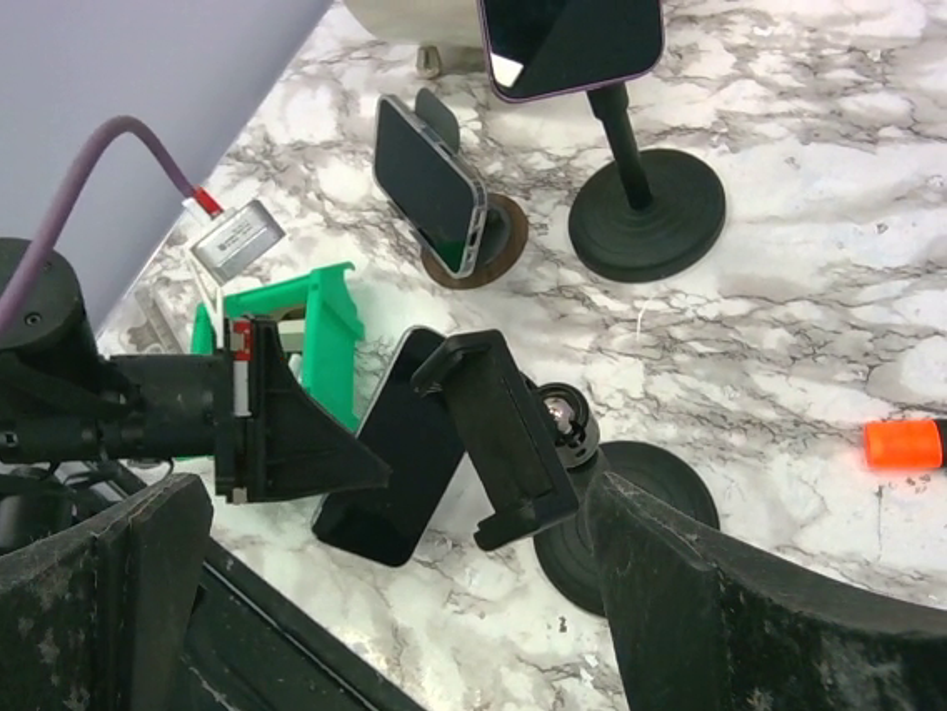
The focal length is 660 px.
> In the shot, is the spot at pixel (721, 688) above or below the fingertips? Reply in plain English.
The spot at pixel (721, 688) appears below the fingertips in the shot.
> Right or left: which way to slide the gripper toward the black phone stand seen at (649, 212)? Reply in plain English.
For alignment with the black phone stand seen at (649, 212), the direction of travel is right.
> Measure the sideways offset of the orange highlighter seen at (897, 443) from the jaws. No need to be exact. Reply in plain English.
For the fingers to line up with the orange highlighter seen at (897, 443), the hand should shift 27 cm right.
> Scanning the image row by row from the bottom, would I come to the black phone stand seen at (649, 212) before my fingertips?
No.
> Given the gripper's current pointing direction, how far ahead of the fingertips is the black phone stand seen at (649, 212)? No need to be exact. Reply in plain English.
Measured along the approach axis, the fingertips are short of the black phone stand seen at (649, 212) by 33 cm.
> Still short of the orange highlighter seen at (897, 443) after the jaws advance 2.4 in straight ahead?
Yes.
